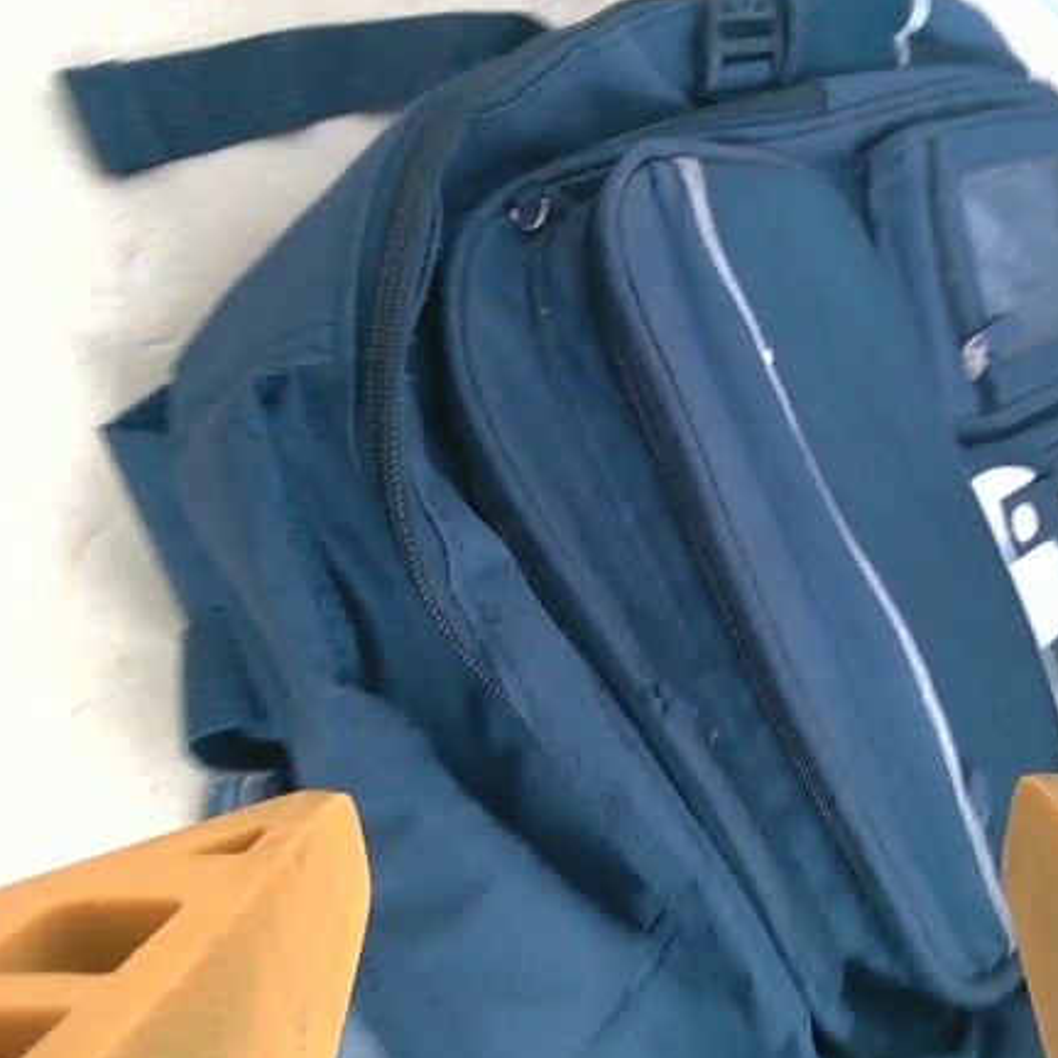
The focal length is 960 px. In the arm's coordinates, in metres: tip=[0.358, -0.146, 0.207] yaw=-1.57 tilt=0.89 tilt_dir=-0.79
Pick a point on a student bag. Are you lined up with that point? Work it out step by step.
Student bag: at (704, 505)
Spot straight below the gripper: (191, 687)
Offset right in the picture: about 0.078 m
Offset up in the picture: about 0.042 m
Picture right, in the arm's axes = (cos(yaw), sin(yaw)) = (cos(-1.57), sin(-1.57)) = (0.001, -1.000)
Picture up, in the arm's axes = (-sin(yaw), cos(yaw)) = (1.000, 0.001)
Move = offset right * picture right + offset up * picture up = 0.078 * (0.001, -1.000) + 0.042 * (1.000, 0.001) = (0.042, -0.078) m
Goal = tip + move = (0.358, -0.146) + (0.042, -0.078) = (0.400, -0.224) m
Length of the move = sqrt(0.042^2 + (-0.078)^2) = 0.089 m
Lined up (within 0.02 m)? 0.089 >= 0.02, so no
